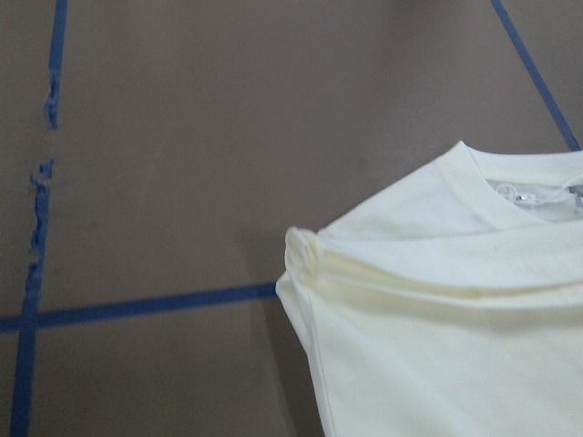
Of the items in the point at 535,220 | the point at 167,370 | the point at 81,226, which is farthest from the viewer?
the point at 535,220

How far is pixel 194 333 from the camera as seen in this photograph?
25.3 centimetres

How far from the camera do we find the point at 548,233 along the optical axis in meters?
0.30

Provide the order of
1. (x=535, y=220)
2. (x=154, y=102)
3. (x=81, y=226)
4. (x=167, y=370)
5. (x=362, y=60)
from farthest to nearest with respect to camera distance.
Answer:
(x=362, y=60) → (x=154, y=102) → (x=535, y=220) → (x=81, y=226) → (x=167, y=370)

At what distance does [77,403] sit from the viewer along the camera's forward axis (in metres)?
0.23

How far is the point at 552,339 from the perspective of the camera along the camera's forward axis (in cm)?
26.4

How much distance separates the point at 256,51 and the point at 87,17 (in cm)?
14.7

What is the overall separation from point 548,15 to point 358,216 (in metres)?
0.30

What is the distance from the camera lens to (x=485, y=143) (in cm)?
33.0

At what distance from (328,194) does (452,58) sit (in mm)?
179

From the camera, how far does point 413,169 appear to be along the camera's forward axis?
0.31 m

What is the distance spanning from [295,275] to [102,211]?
0.446ft

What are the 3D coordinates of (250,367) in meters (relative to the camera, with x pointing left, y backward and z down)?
(0.024, -0.246, 0.085)

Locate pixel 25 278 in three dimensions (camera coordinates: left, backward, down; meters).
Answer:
(0.164, -0.260, 0.035)

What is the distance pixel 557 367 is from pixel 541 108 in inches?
8.22

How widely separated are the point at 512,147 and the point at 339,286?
0.604ft

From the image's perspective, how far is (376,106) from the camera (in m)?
0.34

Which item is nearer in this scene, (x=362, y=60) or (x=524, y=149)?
(x=524, y=149)

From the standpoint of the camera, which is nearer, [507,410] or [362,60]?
[507,410]

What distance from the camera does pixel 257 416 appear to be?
0.24m

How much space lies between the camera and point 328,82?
345 millimetres

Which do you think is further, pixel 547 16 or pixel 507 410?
pixel 547 16

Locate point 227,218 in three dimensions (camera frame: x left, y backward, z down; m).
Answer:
(0.044, -0.286, -0.001)
